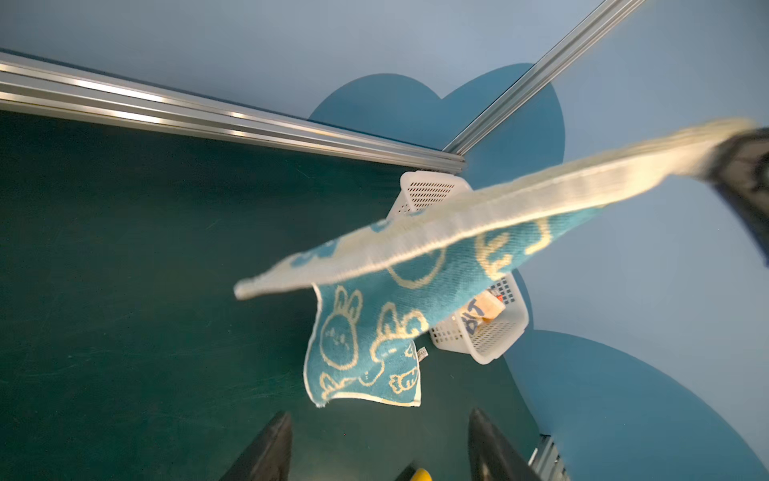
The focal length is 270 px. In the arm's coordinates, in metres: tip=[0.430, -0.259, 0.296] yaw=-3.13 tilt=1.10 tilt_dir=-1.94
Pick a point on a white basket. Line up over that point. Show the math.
White basket: pixel (491, 346)
Going straight down, the gripper lands at: (223, 415)
Error right in the picture ≈ 0.386 m
Error up in the picture ≈ 0.098 m
Picture right, in the arm's axes = (cos(yaw), sin(yaw)) = (cos(-3.13), sin(-3.13)) = (-1.000, -0.012)
Picture up, in the arm's axes = (-sin(yaw), cos(yaw)) = (0.012, -1.000)
Move = error right × picture right + error up × picture up = 0.386 × (-1.000, -0.012) + 0.098 × (0.012, -1.000) = (-0.385, -0.103) m
Goal = tip + move = (0.430, -0.259) + (-0.385, -0.103) = (0.045, -0.362) m
Length of the move = √((-0.385)² + (-0.103)²) = 0.399 m
Lined up to begin with (within 0.02 m)? 0.399 ≥ 0.02, so no
